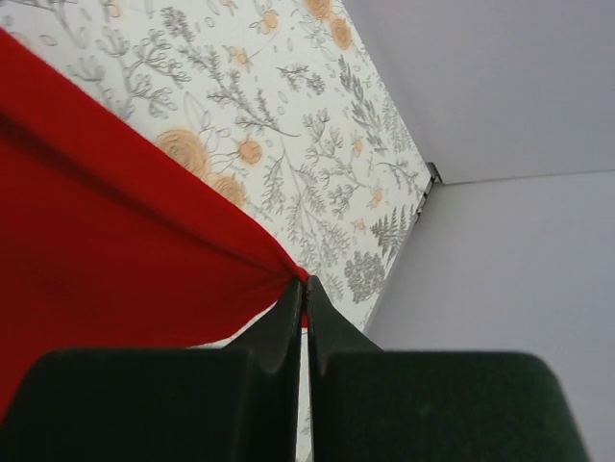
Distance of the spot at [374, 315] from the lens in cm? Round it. roughly 42 centimetres
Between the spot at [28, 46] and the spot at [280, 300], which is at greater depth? the spot at [28, 46]
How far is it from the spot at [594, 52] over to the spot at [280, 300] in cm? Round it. roughly 37 centimetres
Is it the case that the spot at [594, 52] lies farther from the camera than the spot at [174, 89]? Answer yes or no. yes
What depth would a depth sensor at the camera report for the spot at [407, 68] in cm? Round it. roughly 41 centimetres
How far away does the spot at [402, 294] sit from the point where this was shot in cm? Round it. roughly 44 centimetres
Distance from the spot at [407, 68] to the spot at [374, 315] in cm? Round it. roughly 27 centimetres
